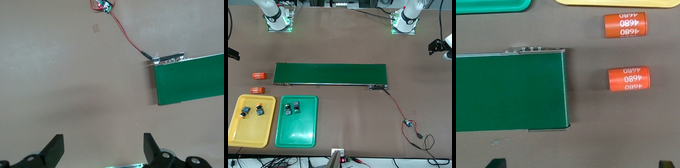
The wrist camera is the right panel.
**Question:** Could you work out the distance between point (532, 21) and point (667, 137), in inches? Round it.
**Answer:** 16 in

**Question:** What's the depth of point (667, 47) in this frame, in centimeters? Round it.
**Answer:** 52 cm

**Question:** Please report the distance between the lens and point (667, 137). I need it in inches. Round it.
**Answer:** 23 in

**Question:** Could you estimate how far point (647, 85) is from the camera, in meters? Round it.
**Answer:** 0.51 m

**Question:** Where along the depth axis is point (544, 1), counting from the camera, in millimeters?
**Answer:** 514 mm

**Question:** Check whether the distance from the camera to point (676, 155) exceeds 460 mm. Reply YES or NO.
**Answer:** YES

